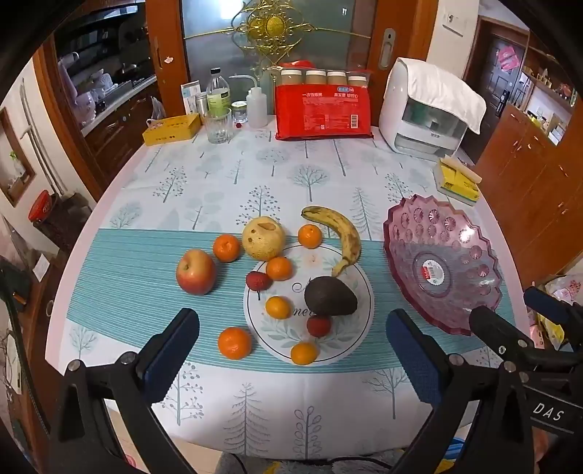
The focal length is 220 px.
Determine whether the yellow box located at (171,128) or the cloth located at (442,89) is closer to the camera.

the cloth

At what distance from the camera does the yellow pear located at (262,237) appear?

approx. 32.0 cm

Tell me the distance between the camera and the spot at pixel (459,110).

approx. 38.8 cm

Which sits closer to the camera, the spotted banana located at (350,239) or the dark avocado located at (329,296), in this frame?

the dark avocado

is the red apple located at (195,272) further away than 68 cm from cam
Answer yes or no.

no

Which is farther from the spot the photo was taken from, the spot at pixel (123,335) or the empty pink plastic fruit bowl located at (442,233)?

the empty pink plastic fruit bowl located at (442,233)

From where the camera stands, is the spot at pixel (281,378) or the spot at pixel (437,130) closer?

the spot at pixel (281,378)

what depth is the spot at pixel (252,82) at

approx. 54.7 cm

